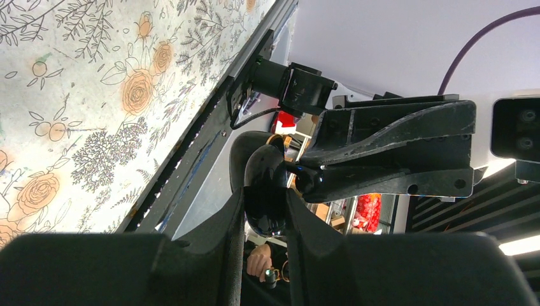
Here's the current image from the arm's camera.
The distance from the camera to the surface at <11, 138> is 15.1 cm.
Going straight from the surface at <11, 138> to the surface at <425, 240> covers 20.2 cm.
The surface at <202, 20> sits 29.7 cm from the camera.
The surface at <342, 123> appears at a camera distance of 19.9 cm.
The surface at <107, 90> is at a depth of 20.4 cm.
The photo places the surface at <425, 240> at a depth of 3.4 cm.
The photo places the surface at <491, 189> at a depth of 295.1 cm.
